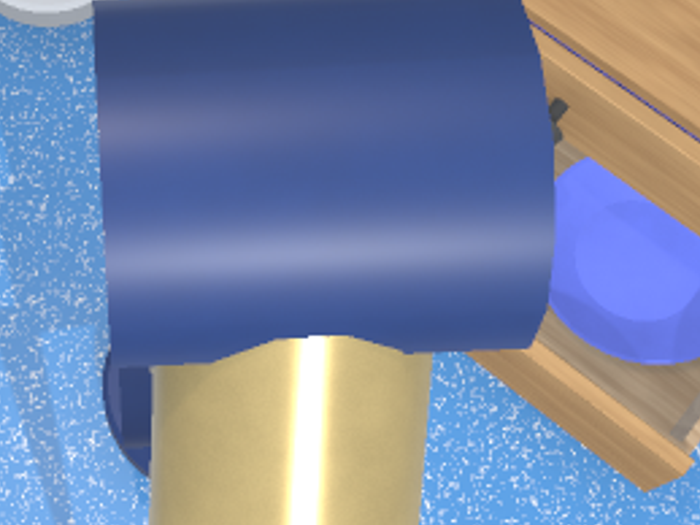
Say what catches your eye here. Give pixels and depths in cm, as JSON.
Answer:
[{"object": "plate", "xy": [639, 274], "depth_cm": 116.8}]

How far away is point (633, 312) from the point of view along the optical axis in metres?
1.16

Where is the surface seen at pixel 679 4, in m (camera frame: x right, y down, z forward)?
(0.192, -0.154, 1.013)

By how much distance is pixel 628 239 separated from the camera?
1.17 metres

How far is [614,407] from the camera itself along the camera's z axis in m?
1.06

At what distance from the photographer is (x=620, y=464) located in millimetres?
1119

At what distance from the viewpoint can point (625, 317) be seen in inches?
45.61

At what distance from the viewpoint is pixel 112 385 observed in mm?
1088

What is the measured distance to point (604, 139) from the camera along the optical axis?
1.05 metres

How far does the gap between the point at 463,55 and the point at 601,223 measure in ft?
2.47

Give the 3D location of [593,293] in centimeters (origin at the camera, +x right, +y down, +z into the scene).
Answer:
(16.1, 2.0, 116.0)

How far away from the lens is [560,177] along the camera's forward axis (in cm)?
116.0
